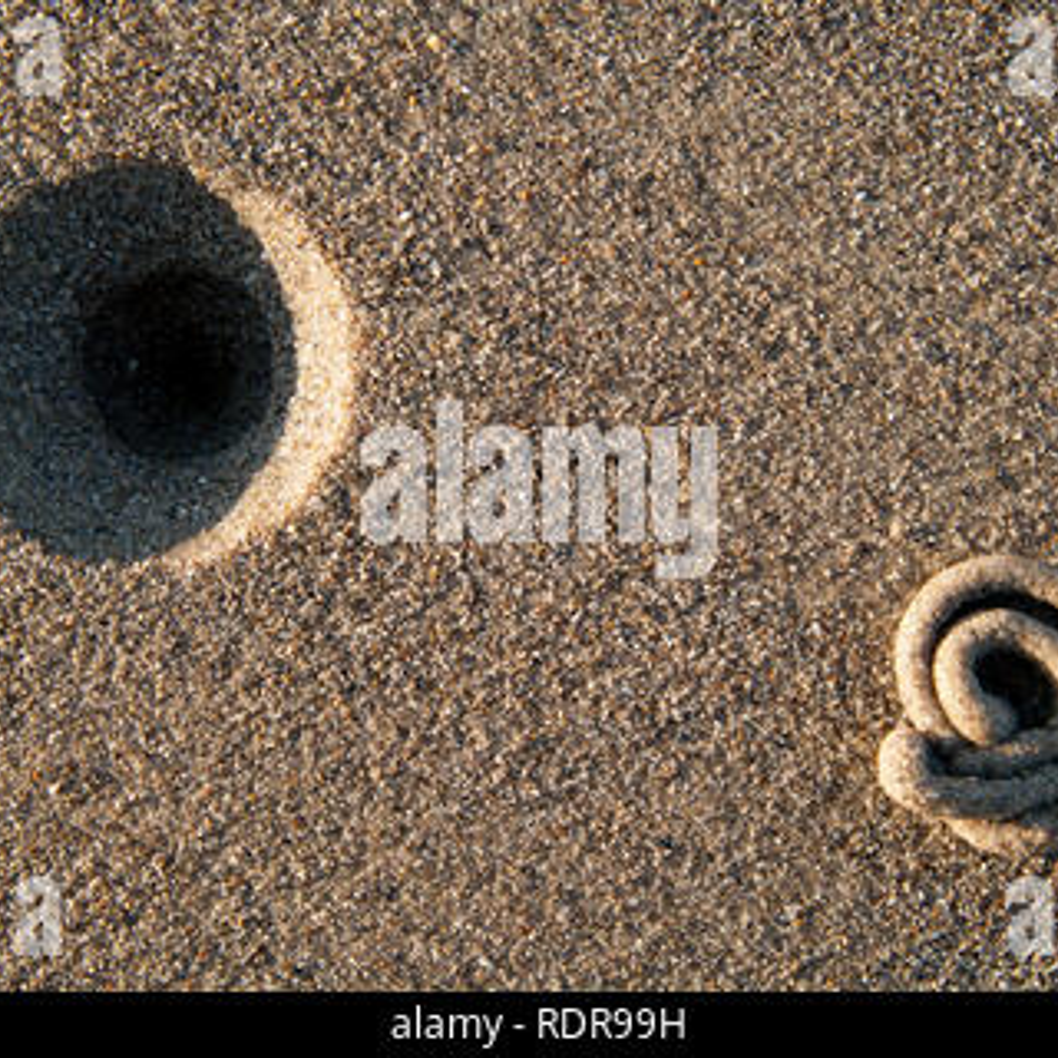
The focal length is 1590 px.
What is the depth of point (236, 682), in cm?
18.0
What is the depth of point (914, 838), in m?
0.18
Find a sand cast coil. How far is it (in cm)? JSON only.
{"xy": [1016, 702], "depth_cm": 17.7}
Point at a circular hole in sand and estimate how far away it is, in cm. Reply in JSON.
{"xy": [147, 365], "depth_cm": 18.9}
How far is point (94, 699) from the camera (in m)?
0.18
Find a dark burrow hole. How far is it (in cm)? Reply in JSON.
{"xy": [176, 362], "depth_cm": 19.0}
